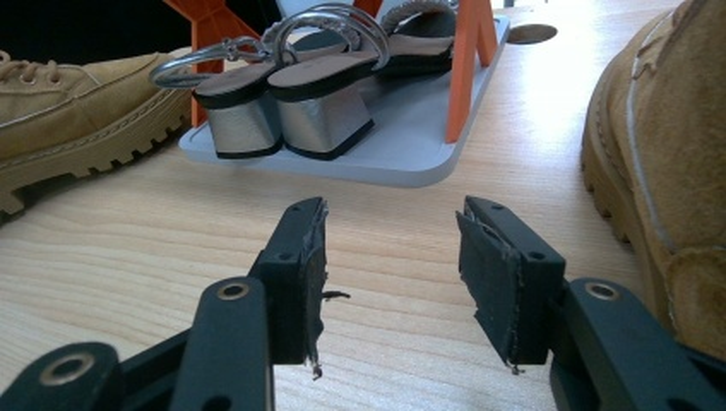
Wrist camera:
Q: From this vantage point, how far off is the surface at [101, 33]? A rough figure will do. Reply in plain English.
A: The camera is separated from the surface at [101, 33] by 46in.
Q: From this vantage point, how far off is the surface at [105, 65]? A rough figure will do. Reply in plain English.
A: The camera is separated from the surface at [105, 65] by 13in.
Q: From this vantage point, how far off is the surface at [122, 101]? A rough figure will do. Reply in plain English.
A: The camera is separated from the surface at [122, 101] by 12in.
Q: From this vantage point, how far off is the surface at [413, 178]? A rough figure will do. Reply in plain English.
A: The camera is separated from the surface at [413, 178] by 9in.
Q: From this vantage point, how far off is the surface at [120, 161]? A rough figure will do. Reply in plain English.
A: The camera is separated from the surface at [120, 161] by 13in.
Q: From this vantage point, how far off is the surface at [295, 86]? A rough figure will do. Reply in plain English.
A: The camera is separated from the surface at [295, 86] by 9in.
